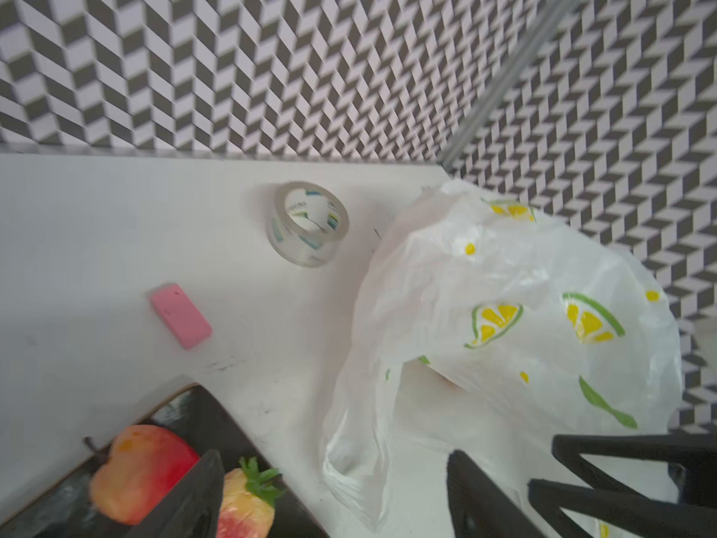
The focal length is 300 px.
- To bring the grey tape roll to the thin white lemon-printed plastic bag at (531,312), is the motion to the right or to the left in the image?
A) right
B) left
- A)
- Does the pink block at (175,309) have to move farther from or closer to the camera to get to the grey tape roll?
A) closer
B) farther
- B)
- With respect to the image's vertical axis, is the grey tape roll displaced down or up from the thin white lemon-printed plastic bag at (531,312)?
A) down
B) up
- B)
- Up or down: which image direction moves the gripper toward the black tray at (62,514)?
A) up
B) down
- B)
